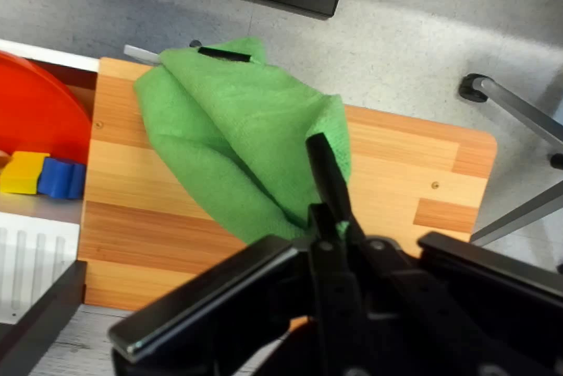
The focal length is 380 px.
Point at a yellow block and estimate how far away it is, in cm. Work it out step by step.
Location: (17, 179)
Opposite edges: (22, 193), (25, 151)
Span in pixels = √((25 − 22)² + (193 − 151)²) = 42 px
Physical span ≈ 5.0 cm
Distance = focal length × physical span / span in pixels = 380 × 5.0 / 42 = 45.2 cm
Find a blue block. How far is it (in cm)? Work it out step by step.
Location: (64, 173)
Opposite edges: (58, 198), (64, 159)
Span in pixels = √((64 − 58)² + (198 − 159)²) = 39 px
Physical span ≈ 4.4 cm
Distance = focal length × physical span / span in pixels = 380 × 4.4 / 39 = 42.9 cm
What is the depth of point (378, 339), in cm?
8.2
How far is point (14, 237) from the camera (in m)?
0.383
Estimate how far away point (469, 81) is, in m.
0.923
